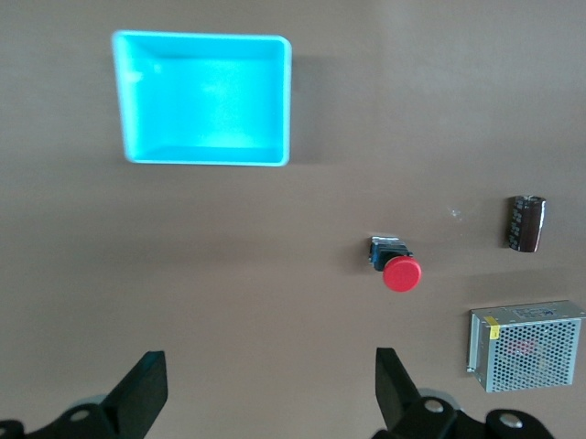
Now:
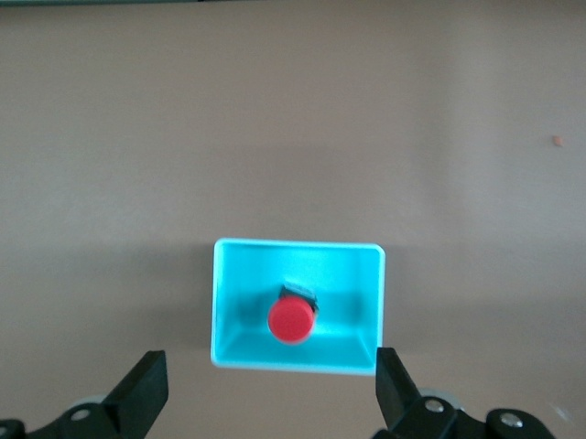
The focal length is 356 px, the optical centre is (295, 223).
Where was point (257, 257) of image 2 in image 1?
[174, 68]
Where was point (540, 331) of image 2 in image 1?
[445, 138]
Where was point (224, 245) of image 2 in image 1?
[127, 41]
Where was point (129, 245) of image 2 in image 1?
[35, 56]
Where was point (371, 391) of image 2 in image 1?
[291, 197]
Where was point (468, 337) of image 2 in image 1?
[380, 145]
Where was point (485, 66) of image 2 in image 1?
out of view
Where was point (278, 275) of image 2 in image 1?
[198, 87]
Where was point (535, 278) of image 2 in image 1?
[446, 86]
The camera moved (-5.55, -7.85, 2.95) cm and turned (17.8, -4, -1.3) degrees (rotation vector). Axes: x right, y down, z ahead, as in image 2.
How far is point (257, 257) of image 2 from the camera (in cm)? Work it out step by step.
Match in image 1: (174, 68)
Lens distortion: small
With the camera's turn undone = (174, 68) rotated by (-17.8, 4, 1.3) degrees = (212, 187)
Shift in y = 187 - 257 = -70 px
Pixels from centre = 187 - 223 = -36 px
Depth = (focal length * move down - pixels from centre * move ahead) / shift = (356 * (-7.85) - (-36) * 2.95) / (-70) = (-2794.6 - (-106.2)) / (-70) = -2688.4 / (-70) = 38.4 cm
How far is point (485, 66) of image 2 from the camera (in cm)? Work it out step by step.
Match in image 1: out of view, so can't triangulate
Depth ≈ 36.3 cm
